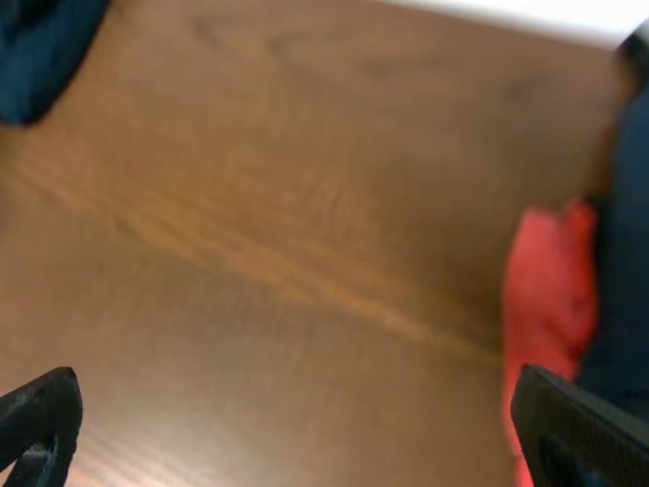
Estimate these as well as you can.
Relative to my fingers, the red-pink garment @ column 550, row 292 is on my right.
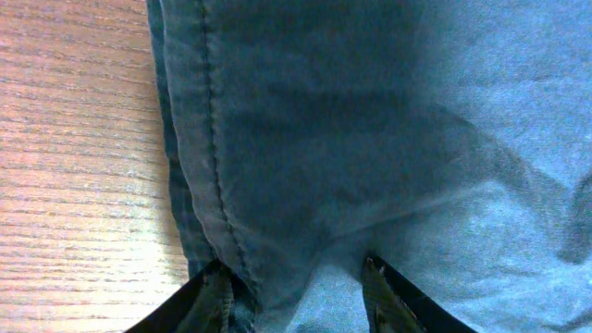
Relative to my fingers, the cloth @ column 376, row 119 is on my right.
